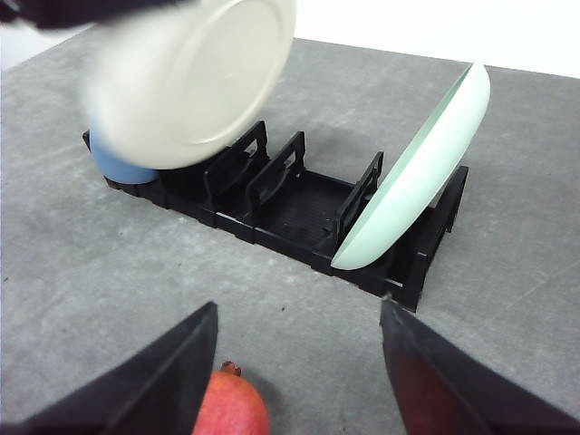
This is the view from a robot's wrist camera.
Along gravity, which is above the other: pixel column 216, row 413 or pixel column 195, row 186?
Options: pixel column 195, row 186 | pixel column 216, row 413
pixel column 216, row 413

